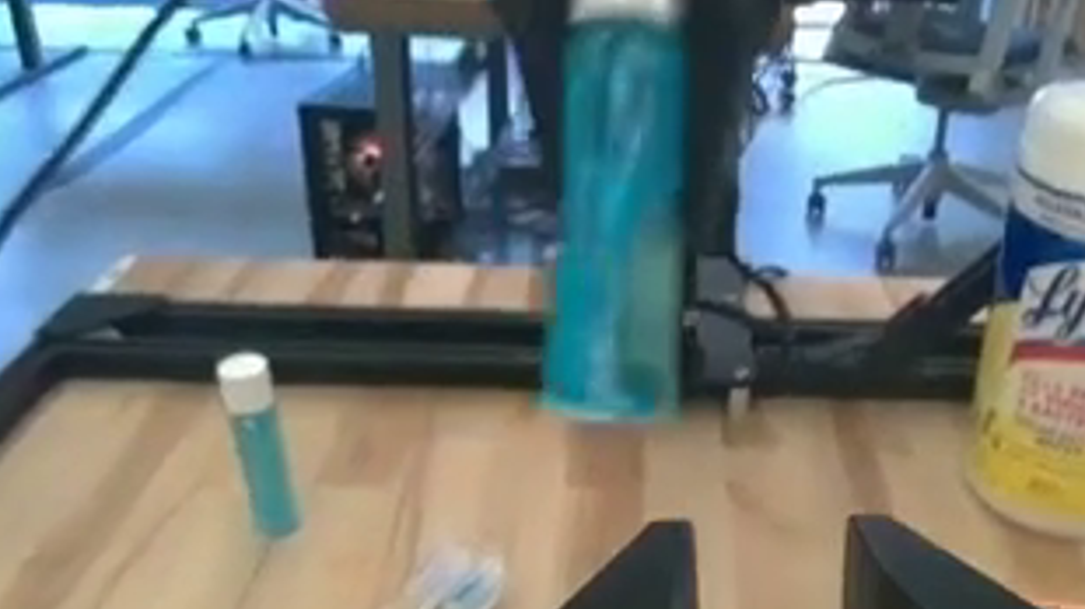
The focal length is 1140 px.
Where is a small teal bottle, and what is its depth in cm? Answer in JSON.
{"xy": [617, 288], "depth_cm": 19.6}
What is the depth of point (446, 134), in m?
2.584
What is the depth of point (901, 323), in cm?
69.2
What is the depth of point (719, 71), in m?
0.204
